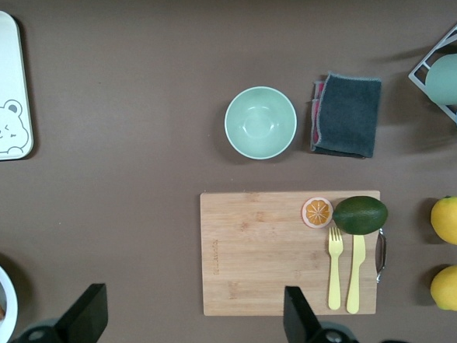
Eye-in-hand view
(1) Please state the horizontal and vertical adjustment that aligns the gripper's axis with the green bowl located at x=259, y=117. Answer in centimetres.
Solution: right by 8.9 cm; up by 13.3 cm
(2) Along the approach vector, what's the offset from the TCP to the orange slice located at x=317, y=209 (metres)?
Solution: 0.380 m
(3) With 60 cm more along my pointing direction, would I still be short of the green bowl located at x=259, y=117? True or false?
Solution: false
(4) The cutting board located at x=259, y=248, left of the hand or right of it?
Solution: right
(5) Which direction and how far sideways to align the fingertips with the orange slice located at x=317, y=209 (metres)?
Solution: right by 0.195 m
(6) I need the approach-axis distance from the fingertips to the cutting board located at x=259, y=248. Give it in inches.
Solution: 15.3 in
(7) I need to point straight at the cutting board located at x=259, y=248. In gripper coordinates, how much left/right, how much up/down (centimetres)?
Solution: right by 9.3 cm; down by 10.7 cm
